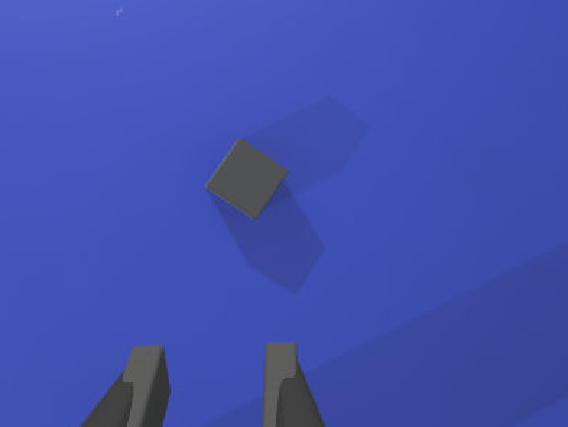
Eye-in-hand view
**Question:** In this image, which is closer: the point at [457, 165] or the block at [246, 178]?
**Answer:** In the depth comparison of the point at [457, 165] and the block at [246, 178], the closer one is the block at [246, 178].

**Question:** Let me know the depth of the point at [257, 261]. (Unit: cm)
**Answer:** In camera coordinates, the point at [257, 261] has a depth of 25.5 centimeters.

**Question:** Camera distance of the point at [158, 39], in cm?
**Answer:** In this image, the depth of the point at [158, 39] is roughly 24.3 centimeters.

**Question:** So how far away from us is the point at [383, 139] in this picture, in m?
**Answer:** From the lens, the point at [383, 139] is about 0.263 meters away.

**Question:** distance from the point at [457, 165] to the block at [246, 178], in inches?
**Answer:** The estimated distance from the block at [246, 178] to the point at [457, 165] is 4.4 inches.

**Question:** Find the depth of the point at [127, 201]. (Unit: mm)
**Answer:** Relative to the camera, the point at [127, 201] sits at a depth of 244 millimeters.

